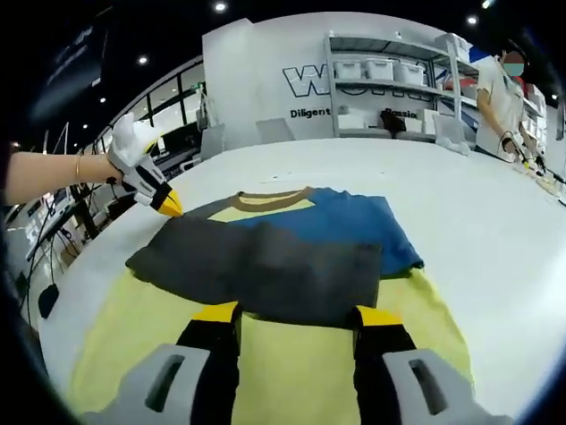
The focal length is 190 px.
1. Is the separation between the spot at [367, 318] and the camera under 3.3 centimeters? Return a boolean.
false
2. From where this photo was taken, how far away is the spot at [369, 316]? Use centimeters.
8.4 centimeters
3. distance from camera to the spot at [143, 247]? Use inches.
8.9 inches
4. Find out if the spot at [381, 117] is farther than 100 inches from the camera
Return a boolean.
false
